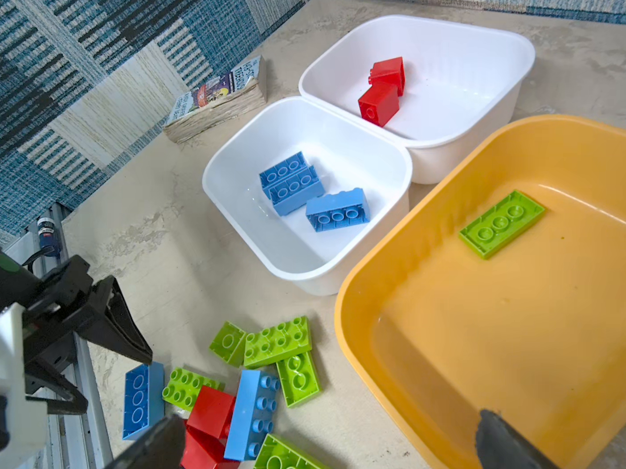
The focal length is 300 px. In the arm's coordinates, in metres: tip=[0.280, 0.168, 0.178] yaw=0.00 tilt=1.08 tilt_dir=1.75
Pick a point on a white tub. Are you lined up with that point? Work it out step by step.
White tub: at (467, 65)
Spot straight below the gripper: (397, 456)
Offset right in the image ≈ 0.134 m
Offset up in the image ≈ 0.360 m
Image right, in the arm's axes = (cos(yaw), sin(yaw)) = (cos(0.00), sin(0.00)) = (1.000, 0.000)
Image up, in the arm's axes = (-sin(yaw), cos(yaw)) = (0.000, 1.000)
Move = offset right × image right + offset up × image up = 0.134 × (1.000, 0.000) + 0.360 × (0.000, 1.000) = (0.134, 0.360) m
Goal = tip + move = (0.280, 0.168) + (0.134, 0.360) = (0.414, 0.528) m
Distance to move = √(0.134² + 0.360²) = 0.384 m
Lined up (within 0.02 m)? 0.384 ≥ 0.02, so no
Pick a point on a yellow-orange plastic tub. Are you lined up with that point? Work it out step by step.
Yellow-orange plastic tub: at (547, 332)
Spot straight below the gripper: (397, 456)
Offset right in the image ≈ 0.123 m
Offset up in the image ≈ 0.072 m
Image right, in the arm's axes = (cos(yaw), sin(yaw)) = (cos(0.00), sin(0.00)) = (1.000, 0.000)
Image up, in the arm's axes = (-sin(yaw), cos(yaw)) = (0.000, 1.000)
Move = offset right × image right + offset up × image up = 0.123 × (1.000, 0.000) + 0.072 × (0.000, 1.000) = (0.123, 0.072) m
Goal = tip + move = (0.280, 0.168) + (0.123, 0.072) = (0.403, 0.240) m
Distance to move = √(0.123² + 0.072²) = 0.143 m
Lined up (within 0.02 m)? 0.143 ≥ 0.02, so no
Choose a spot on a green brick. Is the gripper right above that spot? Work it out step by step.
Green brick: at (517, 212)
Spot straight below the gripper: (397, 456)
Offset right in the image ≈ 0.132 m
Offset up in the image ≈ 0.171 m
Image right, in the arm's axes = (cos(yaw), sin(yaw)) = (cos(0.00), sin(0.00)) = (1.000, 0.000)
Image up, in the arm's axes = (-sin(yaw), cos(yaw)) = (0.000, 1.000)
Move = offset right × image right + offset up × image up = 0.132 × (1.000, 0.000) + 0.171 × (0.000, 1.000) = (0.132, 0.171) m
Goal = tip + move = (0.280, 0.168) + (0.132, 0.171) = (0.412, 0.339) m
Distance to move = √(0.132² + 0.171²) = 0.216 m
Lined up (within 0.02 m)? 0.216 ≥ 0.02, so no
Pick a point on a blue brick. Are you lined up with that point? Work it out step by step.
Blue brick: at (256, 405)
Spot straight below the gripper: (397, 456)
Offset right in the image ≈ -0.108 m
Offset up in the image ≈ 0.036 m
Image right, in the arm's axes = (cos(yaw), sin(yaw)) = (cos(0.00), sin(0.00)) = (1.000, 0.000)
Image up, in the arm's axes = (-sin(yaw), cos(yaw)) = (0.000, 1.000)
Move = offset right × image right + offset up × image up = -0.108 × (1.000, 0.000) + 0.036 × (0.000, 1.000) = (-0.108, 0.036) m
Goal = tip + move = (0.280, 0.168) + (-0.108, 0.036) = (0.172, 0.204) m
Distance to move = √((-0.108)² + 0.036²) = 0.114 m
Lined up (within 0.02 m)? 0.114 ≥ 0.02, so no
